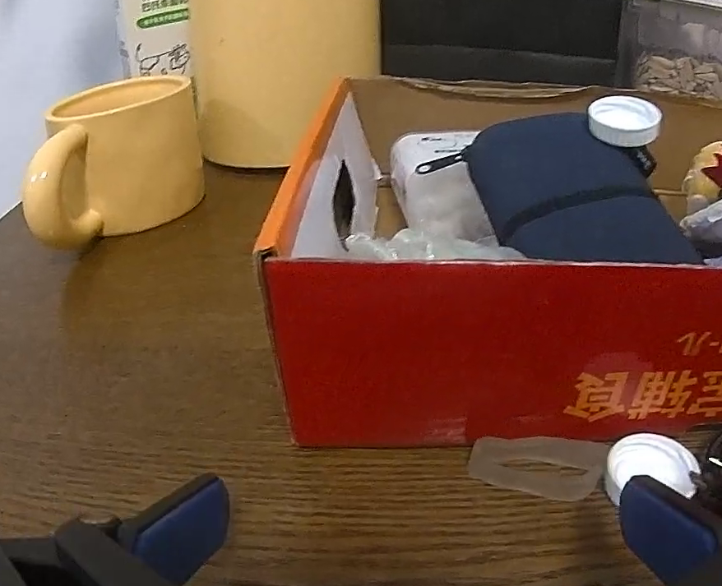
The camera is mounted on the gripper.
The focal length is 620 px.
- What's the z-distance of pixel x=238, y=167 from the camera? In cm, please. Tell me briefly.
- That's 42.5 cm.
- Please determine how far apart pixel x=428, y=20 and pixel x=390, y=428 are. In cm, please. Tell me briefly.
- About 41.6 cm.
- Give me the difference in range between pixel x=529, y=19 and pixel x=611, y=486, the first being farther. In cm, please. Tell me briefly.
- My estimate is 30.9 cm.
- distance from camera to pixel x=483, y=357? In cm, please. Tell me briefly.
- 16.7 cm from the camera.
- Need the closer of pixel x=428, y=20 and pixel x=115, y=298 to the camera. Tell me briefly.
- Pixel x=115, y=298 is the nearer one.
- Estimate depth: pixel x=390, y=428. In cm, please. Tell me briefly.
- Pixel x=390, y=428 sits about 18.6 cm away.
